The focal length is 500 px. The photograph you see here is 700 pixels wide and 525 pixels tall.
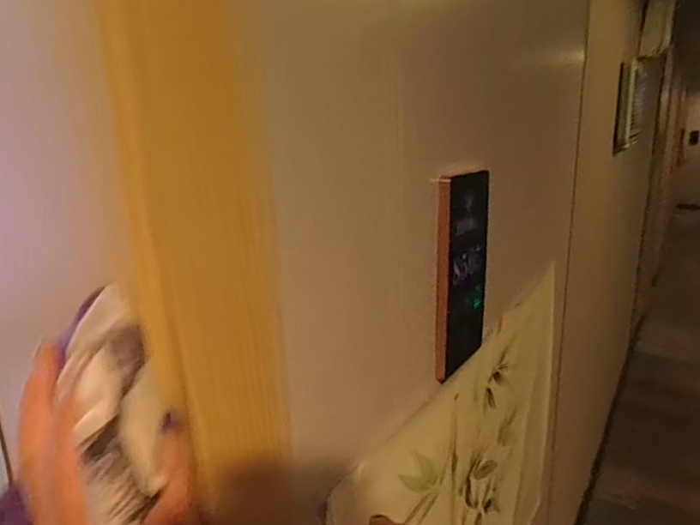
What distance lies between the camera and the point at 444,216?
0.523 m

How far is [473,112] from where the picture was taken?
137.0 cm

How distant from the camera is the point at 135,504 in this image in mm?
202

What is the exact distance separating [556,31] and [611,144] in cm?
55.3

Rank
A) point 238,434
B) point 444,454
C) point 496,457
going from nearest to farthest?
1. point 238,434
2. point 444,454
3. point 496,457

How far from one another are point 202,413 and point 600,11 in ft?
5.043

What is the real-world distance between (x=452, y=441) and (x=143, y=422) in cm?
50.8

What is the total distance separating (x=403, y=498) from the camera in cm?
52.3

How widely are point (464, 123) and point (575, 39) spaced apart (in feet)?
1.329

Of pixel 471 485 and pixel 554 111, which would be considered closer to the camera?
pixel 471 485

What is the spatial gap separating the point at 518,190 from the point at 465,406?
0.764 metres

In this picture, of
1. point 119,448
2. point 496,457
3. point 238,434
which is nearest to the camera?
point 119,448

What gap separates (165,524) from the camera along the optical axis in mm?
224

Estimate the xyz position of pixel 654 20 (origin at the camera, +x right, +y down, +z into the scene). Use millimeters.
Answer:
(954, -758, 1572)

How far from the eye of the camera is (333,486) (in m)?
0.413

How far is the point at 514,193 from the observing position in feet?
4.259

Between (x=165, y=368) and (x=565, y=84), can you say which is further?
(x=565, y=84)

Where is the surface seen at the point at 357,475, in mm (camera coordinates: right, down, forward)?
(6, 188, 443)

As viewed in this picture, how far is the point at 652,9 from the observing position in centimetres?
160.8

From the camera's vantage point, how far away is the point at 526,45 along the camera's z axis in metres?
1.182

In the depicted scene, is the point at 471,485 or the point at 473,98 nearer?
the point at 471,485

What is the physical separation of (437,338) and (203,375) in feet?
1.098

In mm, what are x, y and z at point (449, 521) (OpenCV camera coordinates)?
(131, 343, 663)
